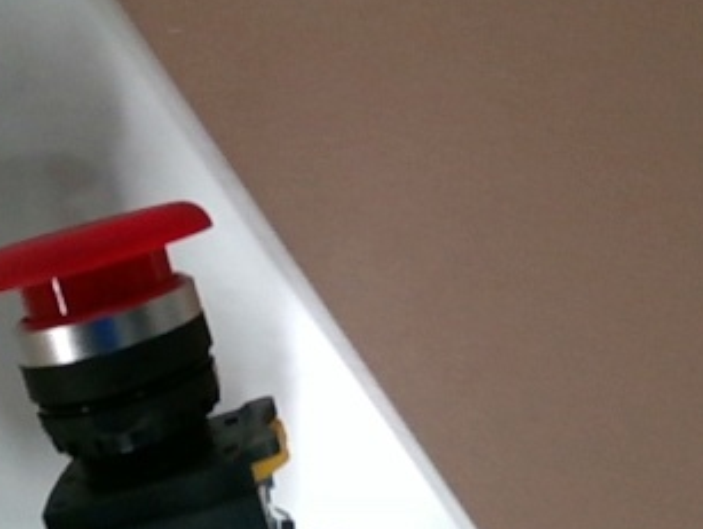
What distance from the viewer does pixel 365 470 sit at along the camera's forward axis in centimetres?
22.1

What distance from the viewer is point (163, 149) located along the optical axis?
0.20 m

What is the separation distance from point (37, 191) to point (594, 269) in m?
0.24

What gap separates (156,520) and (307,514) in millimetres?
97

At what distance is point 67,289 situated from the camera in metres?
0.13

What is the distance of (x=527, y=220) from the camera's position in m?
0.36

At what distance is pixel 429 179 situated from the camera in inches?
13.92

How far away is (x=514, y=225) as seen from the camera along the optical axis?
0.36 m

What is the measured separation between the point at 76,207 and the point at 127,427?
0.09 metres

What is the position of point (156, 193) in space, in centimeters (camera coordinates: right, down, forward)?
(-4.6, -1.7, 20.4)

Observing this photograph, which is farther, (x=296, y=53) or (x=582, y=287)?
(x=582, y=287)

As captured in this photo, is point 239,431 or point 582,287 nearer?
point 239,431

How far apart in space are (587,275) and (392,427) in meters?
0.10

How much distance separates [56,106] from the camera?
197 mm

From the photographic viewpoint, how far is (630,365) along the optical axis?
1.235 ft

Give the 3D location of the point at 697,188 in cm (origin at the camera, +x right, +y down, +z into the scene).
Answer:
(13.8, -3.0, 37.1)
